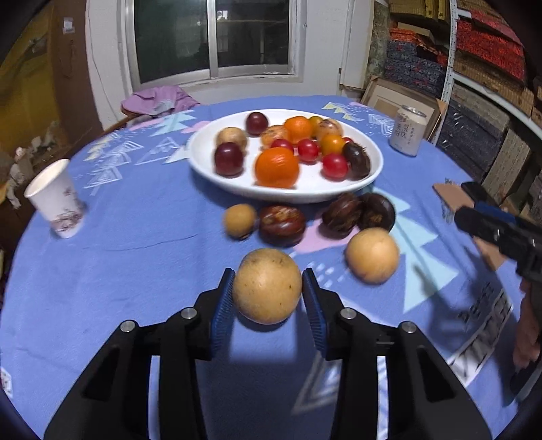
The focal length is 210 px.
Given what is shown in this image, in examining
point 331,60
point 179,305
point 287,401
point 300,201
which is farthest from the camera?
point 331,60

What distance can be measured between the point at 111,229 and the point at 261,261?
7.46 inches

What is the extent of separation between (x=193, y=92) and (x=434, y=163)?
1.289 m

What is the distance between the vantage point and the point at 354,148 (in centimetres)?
21.0

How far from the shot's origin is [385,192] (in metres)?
0.235

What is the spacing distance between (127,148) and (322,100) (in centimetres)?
52.8

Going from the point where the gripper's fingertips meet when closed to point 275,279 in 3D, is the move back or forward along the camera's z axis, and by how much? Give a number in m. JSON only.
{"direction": "back", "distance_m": 0.026}

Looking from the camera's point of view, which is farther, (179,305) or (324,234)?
(324,234)

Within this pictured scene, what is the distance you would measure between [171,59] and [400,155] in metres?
1.423

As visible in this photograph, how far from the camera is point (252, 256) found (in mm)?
115

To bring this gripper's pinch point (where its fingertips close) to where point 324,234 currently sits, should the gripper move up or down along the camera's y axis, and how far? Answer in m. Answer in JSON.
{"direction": "up", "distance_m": 0.025}

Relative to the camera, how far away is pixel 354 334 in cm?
6.4

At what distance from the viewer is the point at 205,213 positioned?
0.203 m

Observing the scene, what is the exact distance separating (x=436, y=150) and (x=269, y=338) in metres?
0.513

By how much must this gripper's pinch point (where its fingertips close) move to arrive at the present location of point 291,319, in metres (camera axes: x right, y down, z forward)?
(0.017, 0.031, 0.002)

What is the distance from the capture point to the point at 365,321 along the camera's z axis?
70mm

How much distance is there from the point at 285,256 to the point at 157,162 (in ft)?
0.893

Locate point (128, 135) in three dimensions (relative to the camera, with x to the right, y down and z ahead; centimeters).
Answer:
(-33.0, -21.0, 38.3)

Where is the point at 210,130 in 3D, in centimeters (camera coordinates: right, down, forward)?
(-8.6, -14.0, 28.5)

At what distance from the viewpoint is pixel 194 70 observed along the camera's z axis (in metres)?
1.037

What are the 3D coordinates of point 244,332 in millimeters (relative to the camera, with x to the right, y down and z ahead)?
(-16, 73, 126)

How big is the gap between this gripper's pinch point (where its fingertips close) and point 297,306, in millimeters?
34

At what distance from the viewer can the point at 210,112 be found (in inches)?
16.82

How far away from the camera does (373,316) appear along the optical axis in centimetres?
13.0

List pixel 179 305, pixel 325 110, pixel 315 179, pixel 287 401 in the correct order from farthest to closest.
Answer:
1. pixel 325 110
2. pixel 315 179
3. pixel 179 305
4. pixel 287 401

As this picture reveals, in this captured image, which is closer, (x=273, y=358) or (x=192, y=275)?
(x=273, y=358)

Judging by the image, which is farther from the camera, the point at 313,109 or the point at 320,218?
the point at 313,109
